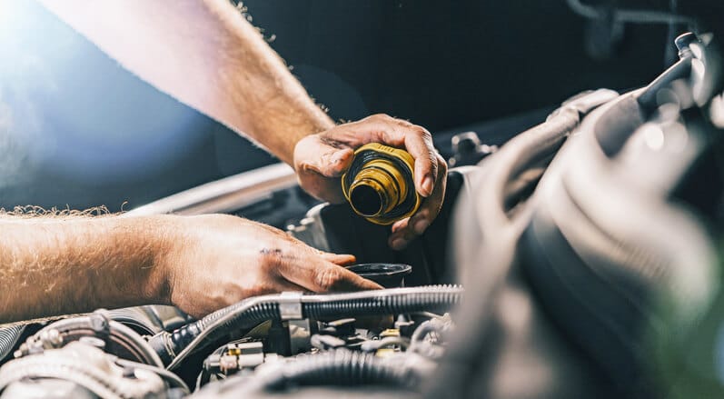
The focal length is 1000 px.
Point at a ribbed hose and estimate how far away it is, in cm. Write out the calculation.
Pixel: (307, 307)
Edges: (149, 343), (460, 288)
Apparent size = sqrt((460 - 149)**2 + (343 - 288)**2) = 316 px
True size ~ 25.3 cm
Depth = focal length * true size / apparent size = 1000 * 25.3 / 316 = 80.1 cm
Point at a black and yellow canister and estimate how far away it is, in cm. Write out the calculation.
Pixel: (381, 184)
Edges: (365, 144), (396, 221)
Apparent size = sqrt((396 - 365)**2 + (221 - 144)**2) = 83 px
True size ~ 8.3 cm
Depth = focal length * true size / apparent size = 1000 * 8.3 / 83 = 100.0 cm
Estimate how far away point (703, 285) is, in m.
0.650
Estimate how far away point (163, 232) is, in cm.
96.7
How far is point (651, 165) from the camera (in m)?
0.712
